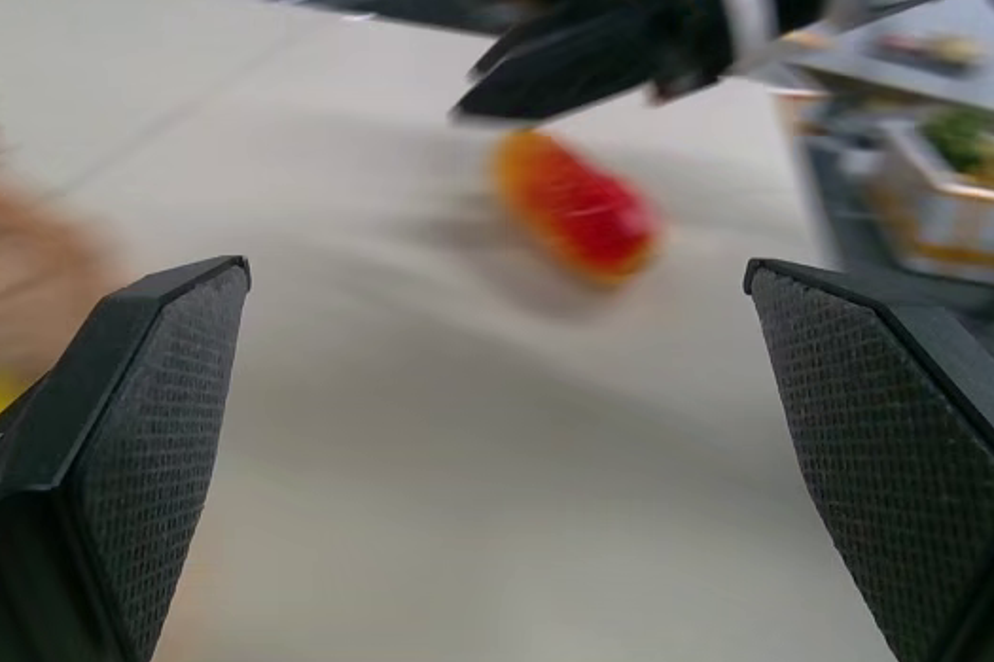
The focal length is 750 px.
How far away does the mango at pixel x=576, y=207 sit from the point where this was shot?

It's about 33.1 centimetres away.

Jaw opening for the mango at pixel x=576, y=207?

Something like 4.7 centimetres.

